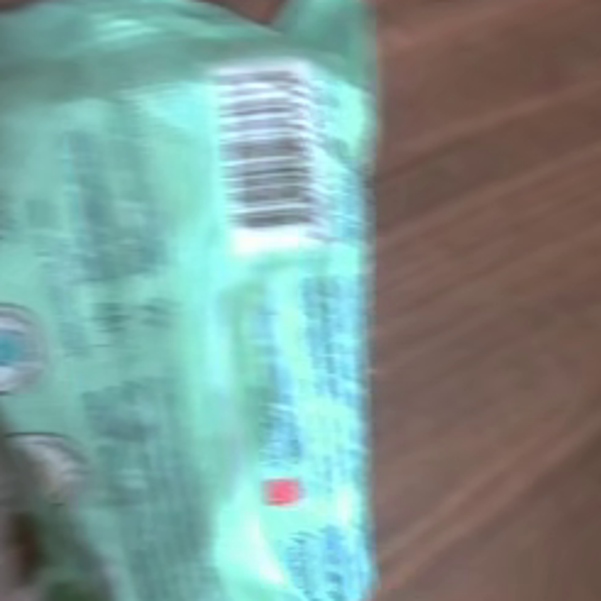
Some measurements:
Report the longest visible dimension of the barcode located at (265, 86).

It's 26 mm long.

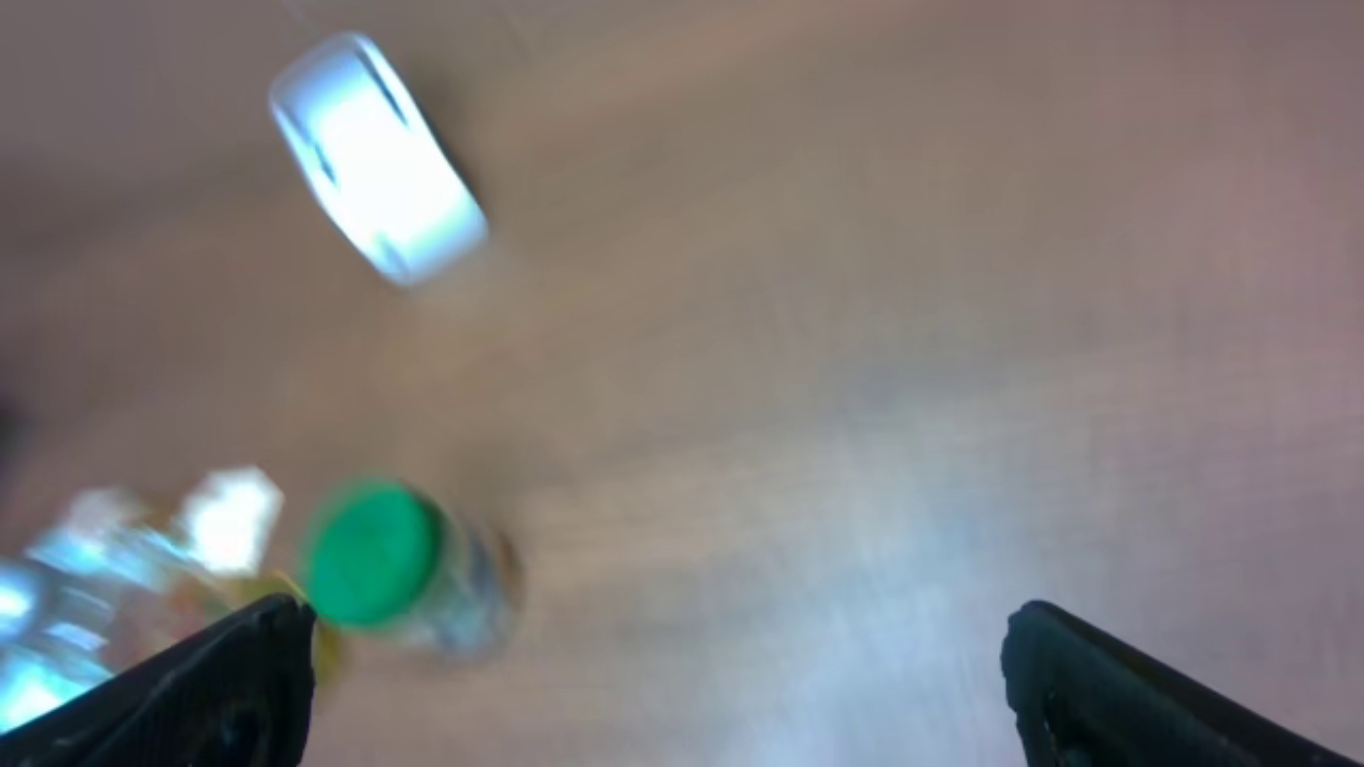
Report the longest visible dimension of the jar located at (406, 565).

It's 97 mm long.

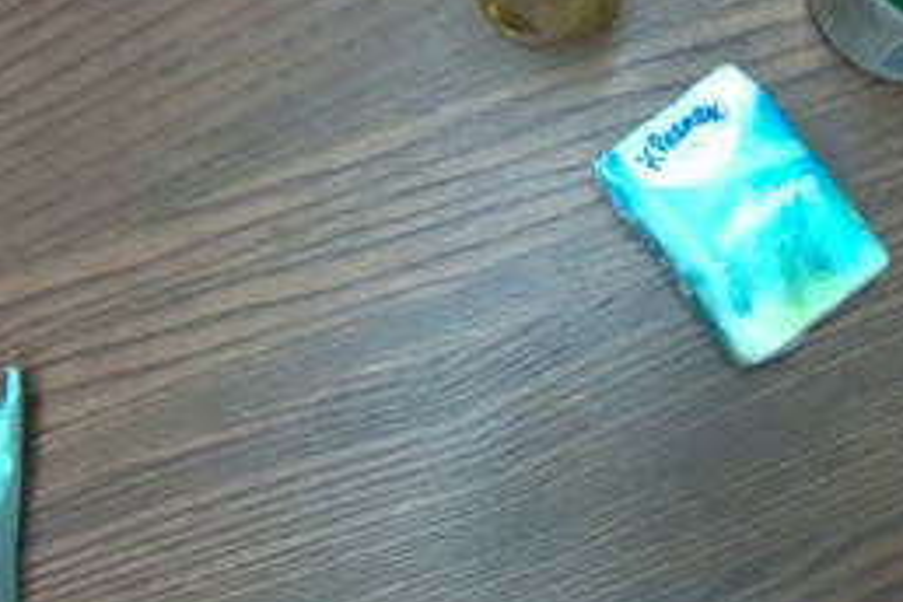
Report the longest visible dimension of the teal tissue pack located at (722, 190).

It's 73 mm long.

